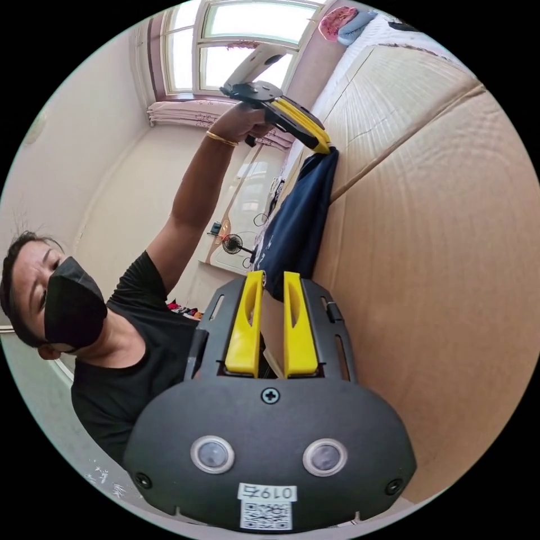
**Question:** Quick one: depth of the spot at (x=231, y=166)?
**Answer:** 1.754 metres.

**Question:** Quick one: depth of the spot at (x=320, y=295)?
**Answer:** 0.095 metres.

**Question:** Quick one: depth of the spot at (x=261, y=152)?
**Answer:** 1.785 metres.

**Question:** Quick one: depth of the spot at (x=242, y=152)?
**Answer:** 1.781 metres.

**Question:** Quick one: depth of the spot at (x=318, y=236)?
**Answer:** 0.200 metres.

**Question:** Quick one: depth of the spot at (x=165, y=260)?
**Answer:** 0.293 metres.

